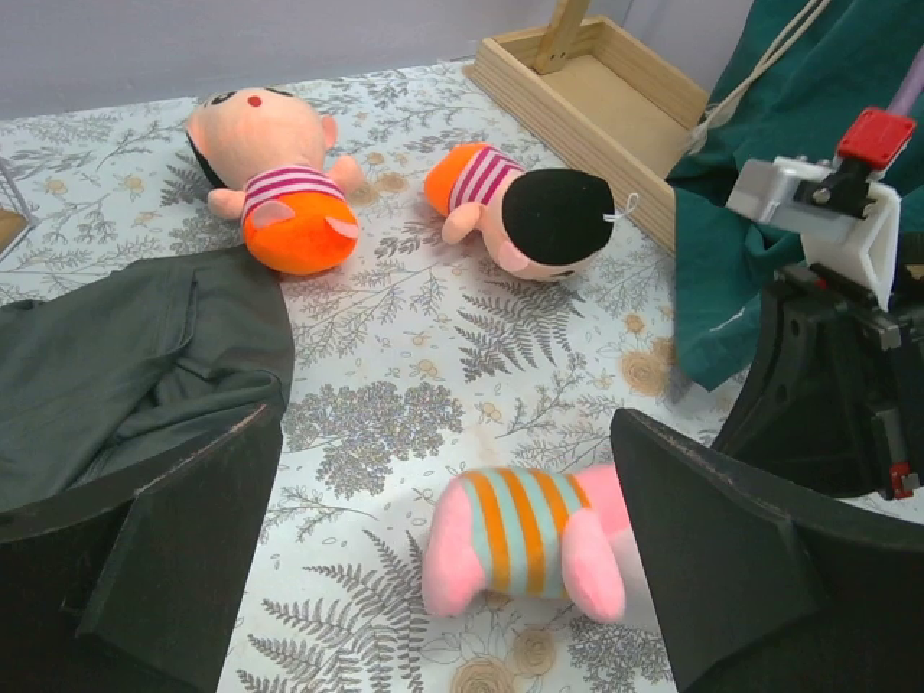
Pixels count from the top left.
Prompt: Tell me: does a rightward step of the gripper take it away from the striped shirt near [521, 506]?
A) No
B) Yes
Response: A

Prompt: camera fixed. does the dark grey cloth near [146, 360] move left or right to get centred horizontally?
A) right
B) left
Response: A

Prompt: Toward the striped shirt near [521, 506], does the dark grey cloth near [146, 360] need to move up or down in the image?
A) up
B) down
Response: B

